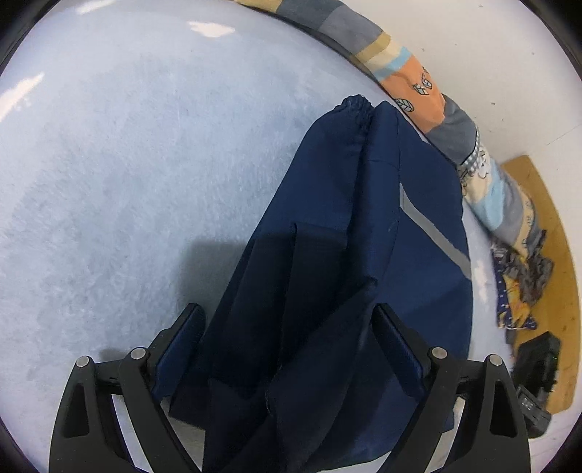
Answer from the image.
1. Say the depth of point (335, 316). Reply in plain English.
Maybe 10.7 cm.
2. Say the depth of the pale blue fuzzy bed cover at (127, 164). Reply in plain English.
Maybe 11.1 cm.
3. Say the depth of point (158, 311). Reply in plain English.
Maybe 10.0 cm.
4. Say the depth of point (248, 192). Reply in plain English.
Maybe 15.0 cm.
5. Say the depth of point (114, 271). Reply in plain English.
Maybe 9.3 cm.
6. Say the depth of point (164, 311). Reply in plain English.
Maybe 10.2 cm.
